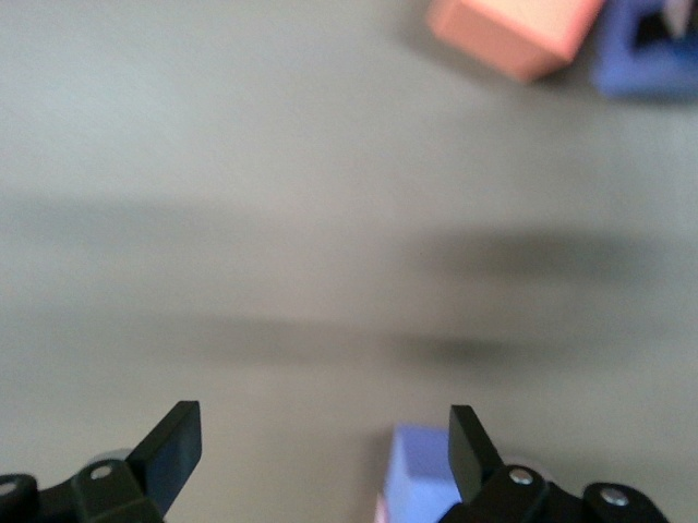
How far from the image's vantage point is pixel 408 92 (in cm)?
25.6

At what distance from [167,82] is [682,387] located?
1.322 ft

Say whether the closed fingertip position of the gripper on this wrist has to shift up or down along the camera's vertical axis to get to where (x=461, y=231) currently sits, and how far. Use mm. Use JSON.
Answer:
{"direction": "up", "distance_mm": 85}

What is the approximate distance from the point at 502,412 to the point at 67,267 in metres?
0.317

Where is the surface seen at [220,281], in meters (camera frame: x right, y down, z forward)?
(-0.088, 0.010, 0.282)

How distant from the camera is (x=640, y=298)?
28.5 cm

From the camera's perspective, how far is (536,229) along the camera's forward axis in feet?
0.901

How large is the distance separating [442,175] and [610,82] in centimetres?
11.0

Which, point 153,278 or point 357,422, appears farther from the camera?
point 357,422

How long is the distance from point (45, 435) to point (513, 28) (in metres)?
0.396

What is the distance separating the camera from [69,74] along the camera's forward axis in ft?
0.835

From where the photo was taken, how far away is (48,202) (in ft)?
0.888

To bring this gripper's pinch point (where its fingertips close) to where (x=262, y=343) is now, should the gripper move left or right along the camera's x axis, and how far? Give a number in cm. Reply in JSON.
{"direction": "left", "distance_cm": 5.2}

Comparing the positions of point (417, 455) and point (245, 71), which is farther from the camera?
point (417, 455)

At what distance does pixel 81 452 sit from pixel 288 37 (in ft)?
1.065

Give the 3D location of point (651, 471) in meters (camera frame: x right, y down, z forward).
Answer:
(0.224, 0.154, 0.314)

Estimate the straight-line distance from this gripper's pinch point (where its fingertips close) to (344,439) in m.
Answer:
0.158

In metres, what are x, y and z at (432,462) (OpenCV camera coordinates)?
(0.052, 0.128, 0.274)

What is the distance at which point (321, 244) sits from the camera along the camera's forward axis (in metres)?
0.277

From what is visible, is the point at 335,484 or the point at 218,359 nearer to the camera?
the point at 218,359

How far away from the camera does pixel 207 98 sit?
257 mm

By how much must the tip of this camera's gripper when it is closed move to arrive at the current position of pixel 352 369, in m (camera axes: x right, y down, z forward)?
(0.011, 0.010, 0.132)

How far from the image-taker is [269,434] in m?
0.307

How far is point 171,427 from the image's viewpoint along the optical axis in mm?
128

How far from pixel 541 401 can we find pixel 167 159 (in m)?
0.303
